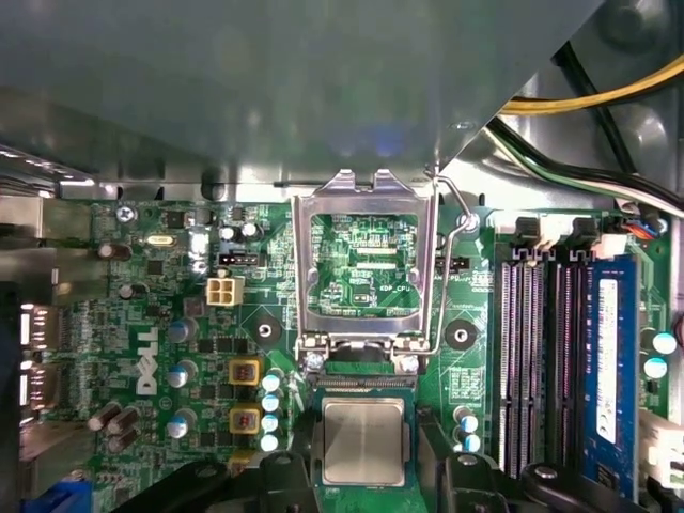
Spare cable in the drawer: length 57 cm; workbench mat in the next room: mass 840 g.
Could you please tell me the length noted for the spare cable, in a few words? 57 cm
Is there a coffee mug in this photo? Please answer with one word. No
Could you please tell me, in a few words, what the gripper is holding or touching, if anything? A square, silver-topped computer processor
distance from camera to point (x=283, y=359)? around 16.3 centimeters
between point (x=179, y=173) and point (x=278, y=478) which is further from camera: point (x=179, y=173)
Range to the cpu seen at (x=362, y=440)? around 15.4 centimeters
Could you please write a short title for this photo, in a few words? Robot gripper above a computer motherboard
